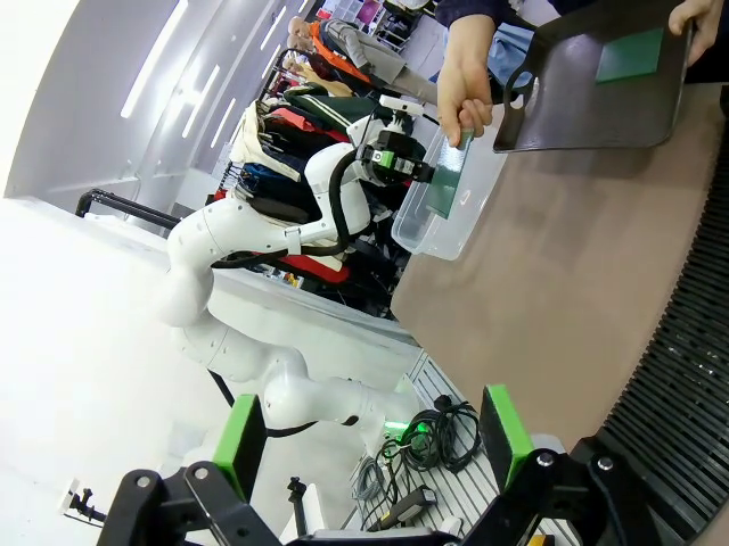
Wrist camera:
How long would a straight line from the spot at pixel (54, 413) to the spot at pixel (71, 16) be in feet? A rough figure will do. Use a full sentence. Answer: The real-world distance between the spot at pixel (54, 413) and the spot at pixel (71, 16) is approximately 7 feet.
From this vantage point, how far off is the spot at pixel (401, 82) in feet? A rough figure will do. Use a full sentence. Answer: The depth of the spot at pixel (401, 82) is 10 feet.
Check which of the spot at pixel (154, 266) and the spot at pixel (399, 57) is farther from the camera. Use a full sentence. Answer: Of the spot at pixel (154, 266) and the spot at pixel (399, 57), the one with the larger depth is the spot at pixel (399, 57).
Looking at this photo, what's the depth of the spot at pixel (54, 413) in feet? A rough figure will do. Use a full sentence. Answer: The scene depth at the spot at pixel (54, 413) is 6 feet.
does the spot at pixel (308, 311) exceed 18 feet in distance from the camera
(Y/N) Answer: N.
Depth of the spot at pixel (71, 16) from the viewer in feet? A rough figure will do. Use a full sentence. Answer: In camera coordinates, the spot at pixel (71, 16) has a depth of 4 feet.
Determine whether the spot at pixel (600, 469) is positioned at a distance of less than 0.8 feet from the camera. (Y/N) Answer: Y.
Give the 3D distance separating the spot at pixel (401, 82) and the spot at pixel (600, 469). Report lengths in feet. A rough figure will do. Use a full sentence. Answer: The straight-line distance between the spot at pixel (401, 82) and the spot at pixel (600, 469) is 11 feet.
